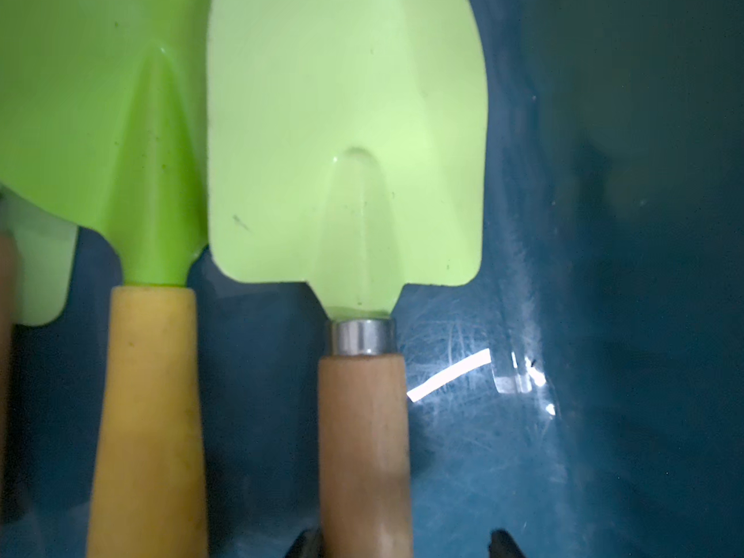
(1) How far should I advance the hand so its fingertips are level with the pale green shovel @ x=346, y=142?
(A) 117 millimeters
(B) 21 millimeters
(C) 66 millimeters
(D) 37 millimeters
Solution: (D) 37 millimeters
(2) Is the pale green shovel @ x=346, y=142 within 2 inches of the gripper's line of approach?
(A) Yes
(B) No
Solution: (B) No
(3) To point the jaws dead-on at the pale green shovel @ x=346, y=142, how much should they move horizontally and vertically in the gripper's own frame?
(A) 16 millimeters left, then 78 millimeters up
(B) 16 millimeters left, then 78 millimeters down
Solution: (A) 16 millimeters left, then 78 millimeters up
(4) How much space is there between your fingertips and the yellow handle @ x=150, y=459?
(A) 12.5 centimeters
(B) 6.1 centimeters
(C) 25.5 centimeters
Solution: (B) 6.1 centimeters
